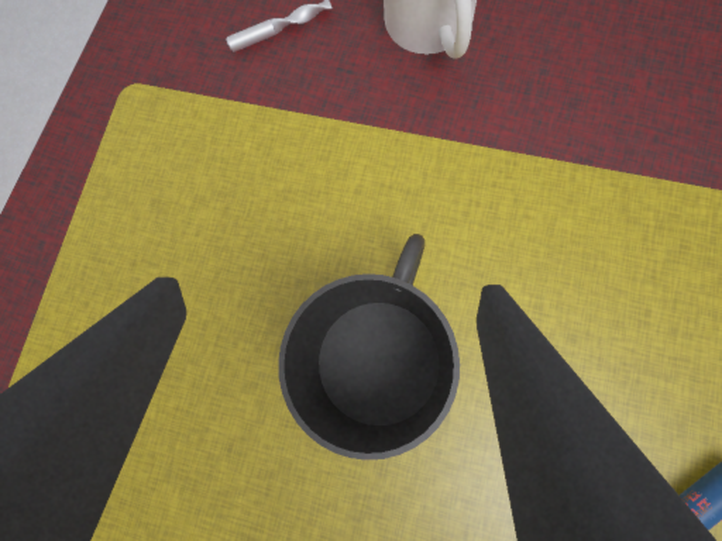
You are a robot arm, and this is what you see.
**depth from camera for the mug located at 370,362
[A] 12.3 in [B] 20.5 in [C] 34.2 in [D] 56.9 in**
[A] 12.3 in

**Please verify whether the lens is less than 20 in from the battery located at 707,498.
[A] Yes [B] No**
[A] Yes

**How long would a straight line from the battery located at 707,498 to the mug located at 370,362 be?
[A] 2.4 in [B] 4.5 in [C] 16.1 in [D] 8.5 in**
[D] 8.5 in

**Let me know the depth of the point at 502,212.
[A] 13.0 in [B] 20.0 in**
[A] 13.0 in

